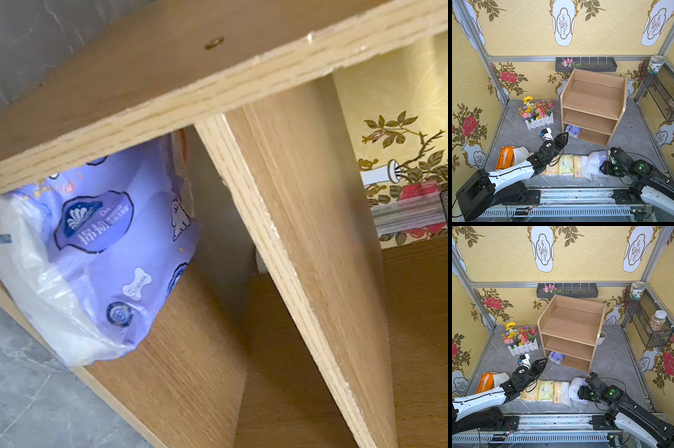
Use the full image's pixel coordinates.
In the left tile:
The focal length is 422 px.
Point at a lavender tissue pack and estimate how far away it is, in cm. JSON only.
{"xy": [102, 256], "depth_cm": 21.8}
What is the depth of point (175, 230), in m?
0.286
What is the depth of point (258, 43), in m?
0.129
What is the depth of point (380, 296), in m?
0.414
